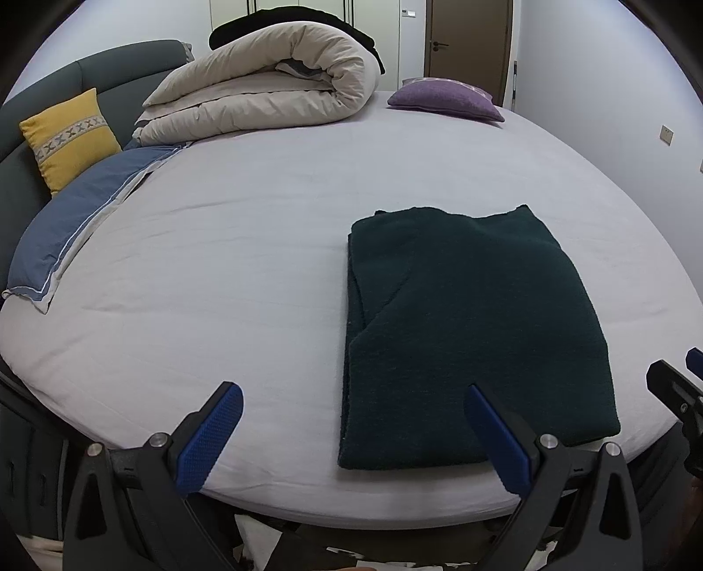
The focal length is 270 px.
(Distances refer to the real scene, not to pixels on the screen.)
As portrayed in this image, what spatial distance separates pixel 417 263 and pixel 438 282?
0.028 m

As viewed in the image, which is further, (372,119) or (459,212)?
(372,119)

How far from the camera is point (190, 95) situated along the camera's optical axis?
1.972 ft

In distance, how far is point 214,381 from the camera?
192mm

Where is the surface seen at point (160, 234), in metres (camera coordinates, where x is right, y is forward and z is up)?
(-0.304, 0.338, 0.098)

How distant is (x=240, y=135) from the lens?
2.073 ft

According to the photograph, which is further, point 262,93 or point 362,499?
point 262,93

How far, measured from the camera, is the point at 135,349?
8.18 inches

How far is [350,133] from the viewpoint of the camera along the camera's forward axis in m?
0.556

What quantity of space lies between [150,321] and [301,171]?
0.338 m

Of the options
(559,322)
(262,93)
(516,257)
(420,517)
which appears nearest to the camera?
(420,517)

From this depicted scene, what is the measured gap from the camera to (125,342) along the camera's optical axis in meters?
0.212

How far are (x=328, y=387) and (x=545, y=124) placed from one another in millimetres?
2841

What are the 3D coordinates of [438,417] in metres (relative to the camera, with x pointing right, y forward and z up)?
(0.050, 0.143, -0.071)

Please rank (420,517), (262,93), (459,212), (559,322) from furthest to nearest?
(262,93) → (459,212) → (559,322) → (420,517)

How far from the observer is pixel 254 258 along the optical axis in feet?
0.938

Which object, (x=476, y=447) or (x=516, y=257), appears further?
(x=516, y=257)

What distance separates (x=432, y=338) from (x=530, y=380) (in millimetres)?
79

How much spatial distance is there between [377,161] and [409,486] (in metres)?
0.476

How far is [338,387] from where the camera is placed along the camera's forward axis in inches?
7.53

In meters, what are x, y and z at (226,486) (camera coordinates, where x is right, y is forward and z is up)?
(-0.091, 0.142, -0.136)

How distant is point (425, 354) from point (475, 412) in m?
0.071

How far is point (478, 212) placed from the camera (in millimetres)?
340
